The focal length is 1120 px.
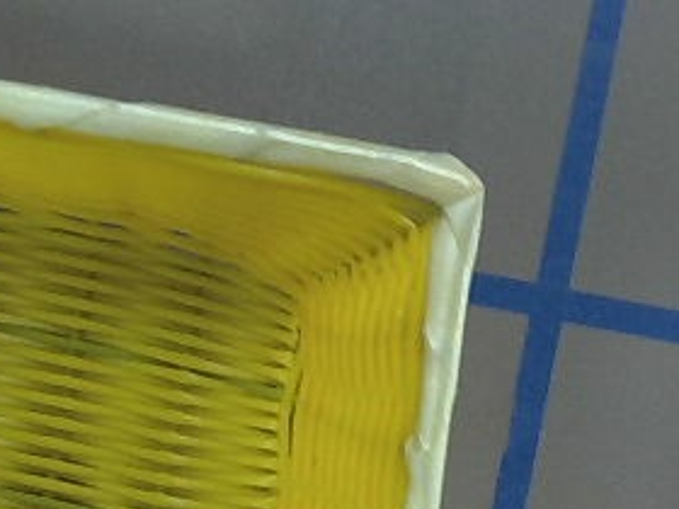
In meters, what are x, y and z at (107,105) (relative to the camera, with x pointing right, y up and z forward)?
(-0.053, 0.034, 0.261)

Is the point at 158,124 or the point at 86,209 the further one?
the point at 86,209

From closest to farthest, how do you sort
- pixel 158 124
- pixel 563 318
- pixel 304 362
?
pixel 158 124 → pixel 304 362 → pixel 563 318

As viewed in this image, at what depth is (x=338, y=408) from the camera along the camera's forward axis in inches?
11.38

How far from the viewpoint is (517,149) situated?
0.338m

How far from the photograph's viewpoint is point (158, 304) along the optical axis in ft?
1.045

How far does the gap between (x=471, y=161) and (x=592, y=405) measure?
8.2 centimetres

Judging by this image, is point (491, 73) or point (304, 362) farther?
point (491, 73)

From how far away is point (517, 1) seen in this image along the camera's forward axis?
34.2 centimetres

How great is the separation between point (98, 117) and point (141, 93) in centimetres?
7.7

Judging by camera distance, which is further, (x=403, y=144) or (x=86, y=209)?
(x=403, y=144)

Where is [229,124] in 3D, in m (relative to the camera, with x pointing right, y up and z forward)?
(-0.025, 0.030, 0.260)

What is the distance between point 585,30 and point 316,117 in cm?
8.6

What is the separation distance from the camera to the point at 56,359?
0.317 metres

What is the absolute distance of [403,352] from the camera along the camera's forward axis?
265mm

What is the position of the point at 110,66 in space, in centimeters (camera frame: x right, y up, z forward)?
(-6.8, 5.6, 33.5)

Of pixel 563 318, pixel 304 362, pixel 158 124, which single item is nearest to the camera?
pixel 158 124

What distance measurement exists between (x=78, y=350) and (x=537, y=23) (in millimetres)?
167

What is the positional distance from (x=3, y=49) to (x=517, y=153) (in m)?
0.156

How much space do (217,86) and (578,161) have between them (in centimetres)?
11.1

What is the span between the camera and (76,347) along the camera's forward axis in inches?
12.48

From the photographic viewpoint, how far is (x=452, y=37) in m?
0.341

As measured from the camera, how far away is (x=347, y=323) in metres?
0.290
